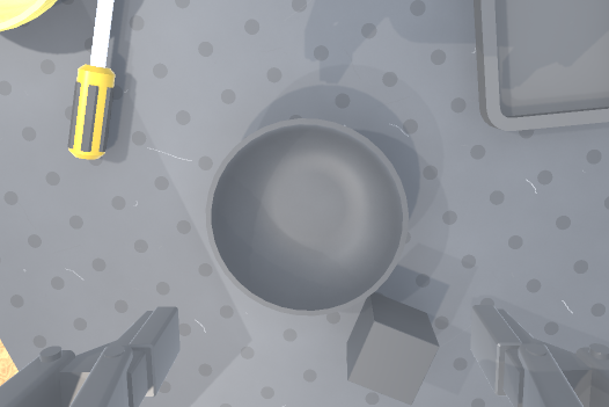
Project the fingertip-to-bowl near <307, 217> vector onto the approach axis: how long is it?

13.8cm

I'm the arm. In my wrist camera, how far is the tray near <562, 12> above or below where I'm pointing?

Up by 10.9cm

fingertips to the cube near <390, 348>, full move in tool frame pls

Right by 3.5cm, down by 6.8cm, forward by 10.3cm

Is the gripper lined up with the spot at <372, 164> to within 1.5cm?

No

What's the lateral misalignment of the tray near <562, 12> relative to the jaws?

Right by 12.9cm

What's the left-right and up-down distance between where the gripper is pointing and the screwdriver near <95, 79>?

Left by 12.3cm, up by 7.3cm

how far ahead along the gripper direction is the screwdriver near <95, 79>

12.8cm

